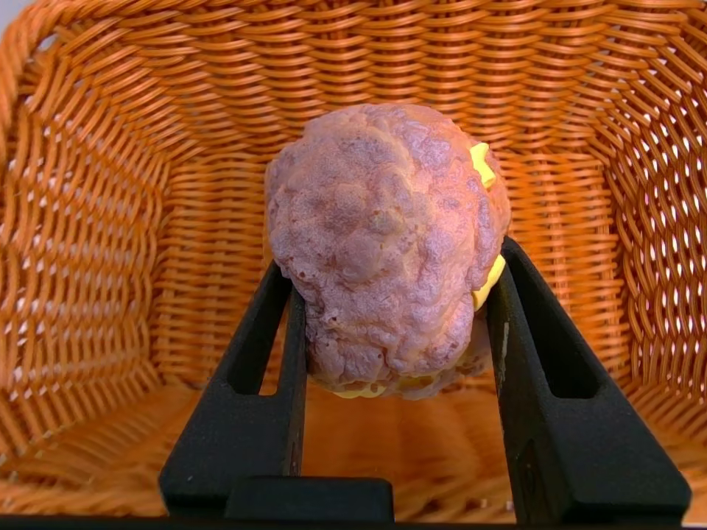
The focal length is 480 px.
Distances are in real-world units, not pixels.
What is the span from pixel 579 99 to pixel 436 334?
0.17 metres

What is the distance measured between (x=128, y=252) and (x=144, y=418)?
77 millimetres

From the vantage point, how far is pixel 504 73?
21.1 cm

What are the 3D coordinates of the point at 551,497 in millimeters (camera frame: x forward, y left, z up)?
(77, -32, -38)

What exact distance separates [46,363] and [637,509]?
0.19 meters

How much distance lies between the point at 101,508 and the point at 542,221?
0.694ft

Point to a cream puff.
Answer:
(386, 242)

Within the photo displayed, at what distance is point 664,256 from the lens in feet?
0.67

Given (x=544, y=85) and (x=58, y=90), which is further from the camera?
(x=544, y=85)

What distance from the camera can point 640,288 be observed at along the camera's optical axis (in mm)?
216

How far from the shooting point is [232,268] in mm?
233

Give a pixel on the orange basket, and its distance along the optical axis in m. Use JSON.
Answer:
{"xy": [61, 221], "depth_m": 0.188}

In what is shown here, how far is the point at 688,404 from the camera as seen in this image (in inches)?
7.01

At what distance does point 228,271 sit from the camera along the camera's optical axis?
0.23 meters

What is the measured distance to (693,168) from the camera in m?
0.19

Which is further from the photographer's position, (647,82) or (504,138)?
(504,138)

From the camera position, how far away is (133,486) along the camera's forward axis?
141 mm

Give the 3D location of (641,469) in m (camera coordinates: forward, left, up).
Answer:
(0.073, -0.044, -0.031)
